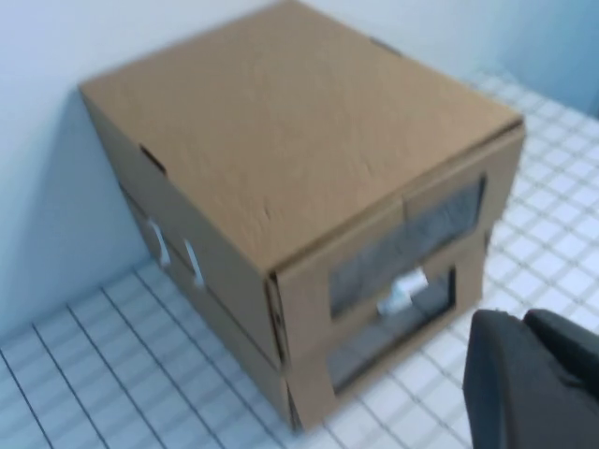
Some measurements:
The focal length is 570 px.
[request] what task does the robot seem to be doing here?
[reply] The task isn't clear from this one frame, but the camera is looking at a cardboard box, possibly to open it or reach inside.
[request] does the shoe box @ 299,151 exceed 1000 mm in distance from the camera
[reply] nope
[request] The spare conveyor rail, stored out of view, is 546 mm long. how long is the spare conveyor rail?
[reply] 546 mm
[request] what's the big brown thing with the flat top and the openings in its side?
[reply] It looks like a cardboard box with cut-out windows on one side.
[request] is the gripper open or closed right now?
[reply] Can't say for sure, but the dark finger-like parts at the lower right edge look close together, so it may be closed or nearly closed.
